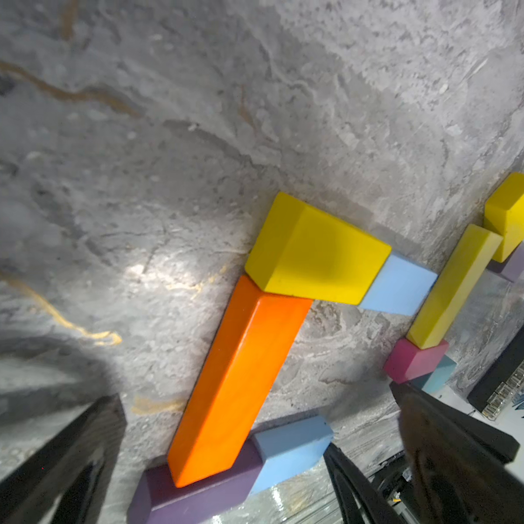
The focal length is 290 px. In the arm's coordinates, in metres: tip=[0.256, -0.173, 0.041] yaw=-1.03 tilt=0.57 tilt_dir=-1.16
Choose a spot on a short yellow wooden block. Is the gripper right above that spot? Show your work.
Short yellow wooden block: pixel (315, 257)
Spot straight below the gripper: (233, 370)
Offset right in the picture ≈ 0.033 m
Offset up in the picture ≈ 0.037 m
Picture right, in the arm's axes = (cos(yaw), sin(yaw)) = (cos(-1.03), sin(-1.03)) = (0.515, -0.857)
Picture up, in the arm's axes = (-sin(yaw), cos(yaw)) = (0.857, 0.515)
Move = offset right * picture right + offset up * picture up = 0.033 * (0.515, -0.857) + 0.037 * (0.857, 0.515) = (0.049, -0.009) m
Target = tip + move = (0.256, -0.173) + (0.049, -0.009) = (0.305, -0.182) m
Distance to move = sqrt(0.049^2 + (-0.009)^2) = 0.050 m
Lined up (within 0.02 m)? 0.050 >= 0.02, so no
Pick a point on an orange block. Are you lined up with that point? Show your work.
Orange block: pixel (263, 321)
Spot straight below the gripper: (233, 370)
Offset right in the picture ≈ 0.012 m
Offset up in the picture ≈ 0.018 m
Picture right, in the arm's axes = (cos(yaw), sin(yaw)) = (cos(-1.03), sin(-1.03)) = (0.515, -0.857)
Picture up, in the arm's axes = (-sin(yaw), cos(yaw)) = (0.857, 0.515)
Move = offset right * picture right + offset up * picture up = 0.012 * (0.515, -0.857) + 0.018 * (0.857, 0.515) = (0.022, -0.001) m
Target = tip + move = (0.256, -0.173) + (0.022, -0.001) = (0.278, -0.174) m
Distance to move = sqrt(0.022^2 + (-0.001)^2) = 0.022 m
Lined up (within 0.02 m)? 0.022 >= 0.02, so no
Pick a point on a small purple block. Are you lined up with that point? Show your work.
Small purple block: pixel (163, 503)
Spot straight below the gripper: (233, 370)
Offset right in the picture ≈ -0.036 m
Offset up in the picture ≈ -0.056 m
Picture right, in the arm's axes = (cos(yaw), sin(yaw)) = (cos(-1.03), sin(-1.03)) = (0.515, -0.857)
Picture up, in the arm's axes = (-sin(yaw), cos(yaw)) = (0.857, 0.515)
Move = offset right * picture right + offset up * picture up = -0.036 * (0.515, -0.857) + (-0.056) * (0.857, 0.515) = (-0.067, 0.002) m
Target = tip + move = (0.256, -0.173) + (-0.067, 0.002) = (0.189, -0.171) m
Distance to move = sqrt((-0.067)^2 + 0.002^2) = 0.067 m
Lined up (within 0.02 m)? 0.067 >= 0.02, so no
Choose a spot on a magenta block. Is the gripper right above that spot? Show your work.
Magenta block: pixel (411, 363)
Spot straight below the gripper: (233, 370)
Offset right in the picture ≈ 0.138 m
Offset up in the picture ≈ -0.084 m (measured parallel to the ground, though from here the point appears above the landing spot)
Picture right, in the arm's axes = (cos(yaw), sin(yaw)) = (cos(-1.03), sin(-1.03)) = (0.515, -0.857)
Picture up, in the arm's axes = (-sin(yaw), cos(yaw)) = (0.857, 0.515)
Move = offset right * picture right + offset up * picture up = 0.138 * (0.515, -0.857) + (-0.084) * (0.857, 0.515) = (-0.001, -0.162) m
Target = tip + move = (0.256, -0.173) + (-0.001, -0.162) = (0.255, -0.335) m
Distance to move = sqrt((-0.001)^2 + (-0.162)^2) = 0.162 m
Lined up (within 0.02 m)? 0.162 >= 0.02, so no
